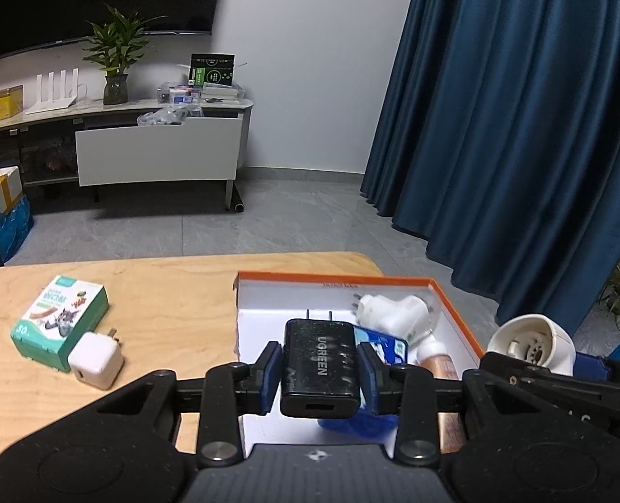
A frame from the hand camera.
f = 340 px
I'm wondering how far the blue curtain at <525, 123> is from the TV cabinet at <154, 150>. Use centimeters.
around 124.4 cm
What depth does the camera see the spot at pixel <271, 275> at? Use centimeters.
around 34.5 cm
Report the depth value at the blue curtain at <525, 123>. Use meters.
around 0.875 m
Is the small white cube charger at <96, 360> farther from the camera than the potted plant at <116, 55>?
no
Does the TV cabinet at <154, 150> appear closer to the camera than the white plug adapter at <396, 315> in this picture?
no
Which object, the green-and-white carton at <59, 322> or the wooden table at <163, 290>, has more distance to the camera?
the wooden table
